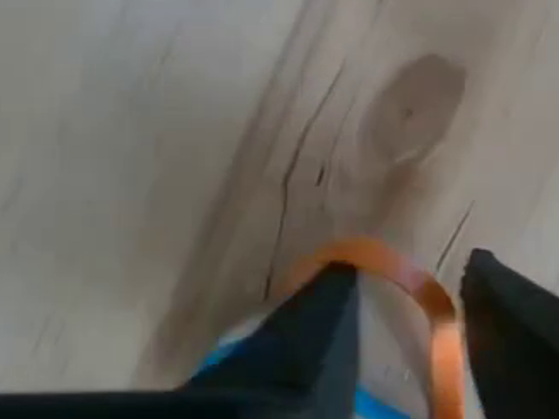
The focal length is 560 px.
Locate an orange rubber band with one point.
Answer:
(399, 264)

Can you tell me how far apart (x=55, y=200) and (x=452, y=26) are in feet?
0.278

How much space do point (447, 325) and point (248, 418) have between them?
0.292ft

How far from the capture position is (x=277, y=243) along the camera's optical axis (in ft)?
0.369

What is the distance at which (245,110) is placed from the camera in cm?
10.9

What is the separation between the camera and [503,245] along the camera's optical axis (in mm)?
116

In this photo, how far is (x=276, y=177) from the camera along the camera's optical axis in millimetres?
111

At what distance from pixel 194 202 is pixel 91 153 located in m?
0.020

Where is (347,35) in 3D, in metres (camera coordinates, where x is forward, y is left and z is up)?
(0.109, -0.014, 0.035)

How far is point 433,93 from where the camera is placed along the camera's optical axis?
112 millimetres

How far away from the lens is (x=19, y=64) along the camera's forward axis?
0.347 feet

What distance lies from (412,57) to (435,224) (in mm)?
35

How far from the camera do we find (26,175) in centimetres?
10.8

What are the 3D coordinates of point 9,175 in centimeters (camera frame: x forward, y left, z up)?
(10.8, 4.8, 0.6)

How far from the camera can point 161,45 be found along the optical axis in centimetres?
10.7
